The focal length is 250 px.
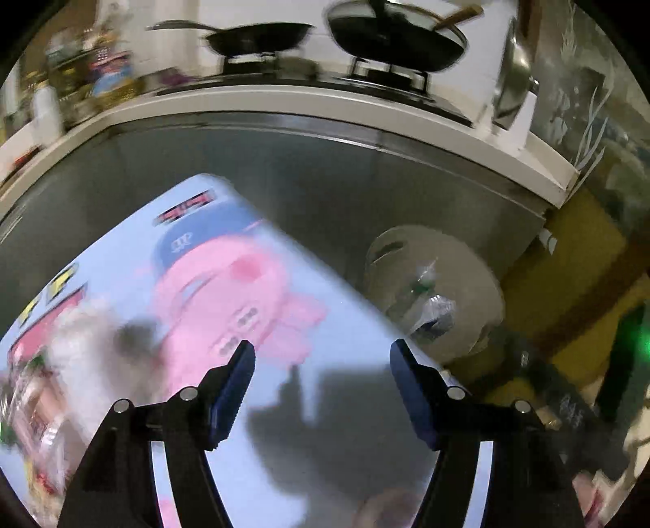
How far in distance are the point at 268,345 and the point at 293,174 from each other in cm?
36.8

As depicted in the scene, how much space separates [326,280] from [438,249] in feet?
0.78

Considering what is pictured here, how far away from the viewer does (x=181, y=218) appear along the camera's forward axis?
0.27m

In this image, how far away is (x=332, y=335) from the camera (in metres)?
0.21

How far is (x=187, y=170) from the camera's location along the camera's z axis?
0.50 m

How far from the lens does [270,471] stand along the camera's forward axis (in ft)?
0.45

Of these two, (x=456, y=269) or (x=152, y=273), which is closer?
(x=152, y=273)

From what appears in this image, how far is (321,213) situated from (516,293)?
0.48 metres

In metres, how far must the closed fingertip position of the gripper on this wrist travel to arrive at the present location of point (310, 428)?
0.08

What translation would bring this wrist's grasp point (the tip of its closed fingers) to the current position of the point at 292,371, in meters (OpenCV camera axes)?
(-0.023, 0.038, 0.057)

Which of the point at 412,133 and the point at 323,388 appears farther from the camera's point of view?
the point at 412,133

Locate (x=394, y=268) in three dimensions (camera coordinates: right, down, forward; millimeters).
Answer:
(119, -18, 394)

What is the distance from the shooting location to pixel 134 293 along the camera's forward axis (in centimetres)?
20.4

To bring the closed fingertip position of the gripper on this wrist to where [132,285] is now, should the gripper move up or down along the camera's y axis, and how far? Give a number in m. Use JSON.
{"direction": "up", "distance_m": 0.028}

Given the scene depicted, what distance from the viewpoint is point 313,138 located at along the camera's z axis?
392mm

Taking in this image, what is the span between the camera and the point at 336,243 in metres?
0.56

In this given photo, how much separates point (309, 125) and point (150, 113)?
1.316 ft

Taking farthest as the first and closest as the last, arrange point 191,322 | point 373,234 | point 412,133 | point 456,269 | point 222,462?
point 373,234 > point 456,269 > point 412,133 > point 191,322 > point 222,462

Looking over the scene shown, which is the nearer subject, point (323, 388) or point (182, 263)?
point (323, 388)

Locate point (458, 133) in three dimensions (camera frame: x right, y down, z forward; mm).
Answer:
(214, -228, 298)

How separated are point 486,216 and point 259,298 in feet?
1.42

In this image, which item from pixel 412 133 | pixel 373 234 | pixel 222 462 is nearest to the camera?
pixel 222 462

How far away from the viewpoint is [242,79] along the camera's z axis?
0.40 metres

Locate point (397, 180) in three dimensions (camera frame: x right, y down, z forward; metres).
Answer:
(0.136, -0.177, 0.408)

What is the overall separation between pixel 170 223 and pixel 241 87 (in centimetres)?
31.1

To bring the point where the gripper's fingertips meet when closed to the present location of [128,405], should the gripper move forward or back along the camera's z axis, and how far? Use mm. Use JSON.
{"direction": "back", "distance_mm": 69}

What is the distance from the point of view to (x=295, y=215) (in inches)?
20.89
